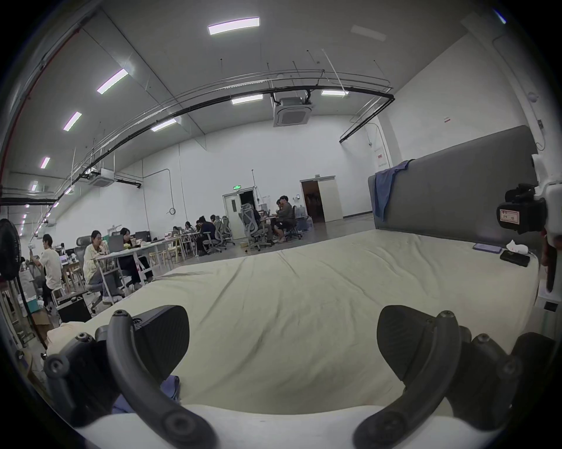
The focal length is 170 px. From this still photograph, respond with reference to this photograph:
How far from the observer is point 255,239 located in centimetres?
425.5

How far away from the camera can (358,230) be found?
429.7cm

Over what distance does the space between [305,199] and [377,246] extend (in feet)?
21.49

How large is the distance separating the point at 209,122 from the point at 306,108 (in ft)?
15.58

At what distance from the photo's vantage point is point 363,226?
4701 millimetres

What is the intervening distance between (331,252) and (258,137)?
24.267 feet

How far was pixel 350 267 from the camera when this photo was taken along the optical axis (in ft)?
2.36

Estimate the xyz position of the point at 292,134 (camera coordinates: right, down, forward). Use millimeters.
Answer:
(542, -4239, 7062)

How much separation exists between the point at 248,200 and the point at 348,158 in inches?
204.10

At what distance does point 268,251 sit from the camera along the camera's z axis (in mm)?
3784

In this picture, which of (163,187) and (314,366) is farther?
(163,187)

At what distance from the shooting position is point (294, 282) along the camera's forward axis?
70.2 cm

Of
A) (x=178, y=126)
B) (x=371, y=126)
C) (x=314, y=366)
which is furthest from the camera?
(x=371, y=126)

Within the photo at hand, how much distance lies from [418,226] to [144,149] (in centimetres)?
977.6

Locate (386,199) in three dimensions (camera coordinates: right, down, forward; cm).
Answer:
(82.4, -19.8, 113.2)

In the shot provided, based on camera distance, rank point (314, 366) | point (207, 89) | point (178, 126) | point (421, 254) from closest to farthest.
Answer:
point (314, 366)
point (421, 254)
point (207, 89)
point (178, 126)

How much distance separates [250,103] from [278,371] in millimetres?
7317

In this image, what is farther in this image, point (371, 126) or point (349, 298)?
point (371, 126)

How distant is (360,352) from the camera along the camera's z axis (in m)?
0.25

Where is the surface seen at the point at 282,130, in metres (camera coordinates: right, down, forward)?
(0.077, -4.454, 7.017)

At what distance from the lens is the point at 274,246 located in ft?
13.70

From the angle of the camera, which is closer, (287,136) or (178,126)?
(178,126)

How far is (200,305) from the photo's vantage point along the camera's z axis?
0.59 metres
